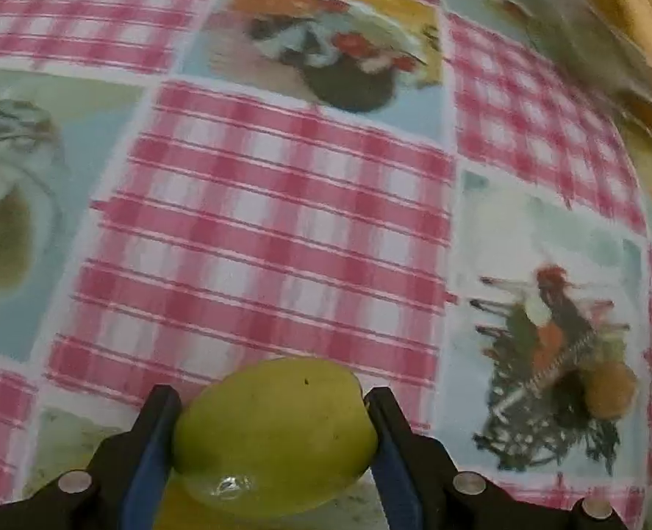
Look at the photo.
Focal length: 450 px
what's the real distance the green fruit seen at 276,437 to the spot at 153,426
2.7cm.
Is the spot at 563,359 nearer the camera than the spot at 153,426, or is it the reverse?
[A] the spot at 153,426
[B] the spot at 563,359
A
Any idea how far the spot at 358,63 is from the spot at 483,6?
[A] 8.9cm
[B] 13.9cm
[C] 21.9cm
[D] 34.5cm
B
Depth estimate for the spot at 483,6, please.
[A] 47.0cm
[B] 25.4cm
B
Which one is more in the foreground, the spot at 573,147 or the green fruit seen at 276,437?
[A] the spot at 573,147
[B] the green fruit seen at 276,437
B
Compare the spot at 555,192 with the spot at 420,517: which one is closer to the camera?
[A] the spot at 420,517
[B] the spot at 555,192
A
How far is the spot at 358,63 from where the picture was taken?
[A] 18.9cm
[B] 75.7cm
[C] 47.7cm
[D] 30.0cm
A
